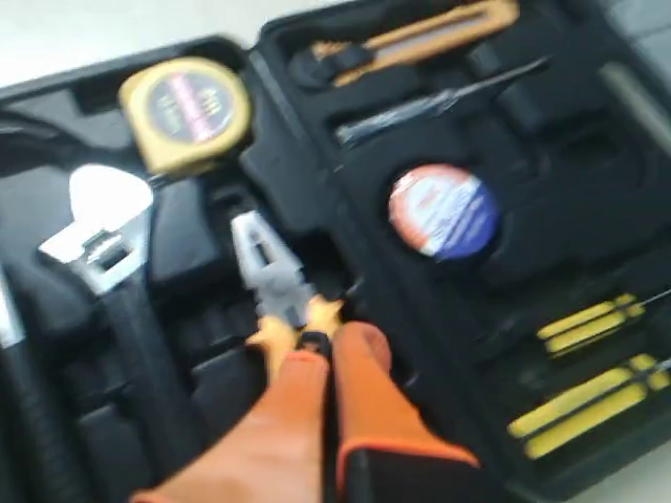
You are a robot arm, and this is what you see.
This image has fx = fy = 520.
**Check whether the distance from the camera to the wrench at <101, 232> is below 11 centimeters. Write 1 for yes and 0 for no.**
0

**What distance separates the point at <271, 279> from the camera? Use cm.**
23.7 centimeters.

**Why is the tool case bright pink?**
The tool case is actually black, not pink.

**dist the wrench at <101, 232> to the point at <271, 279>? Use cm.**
7.7 centimeters.

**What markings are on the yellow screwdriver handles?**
They have dark stripes running along them.

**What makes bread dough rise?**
Yeast

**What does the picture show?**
An open case of hand tools, including a tape measure, an adjustable wrench and screwdrivers, with orange gripper fingers reaching in.

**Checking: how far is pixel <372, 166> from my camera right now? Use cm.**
26.1 centimeters.

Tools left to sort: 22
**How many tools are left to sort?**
22 tools

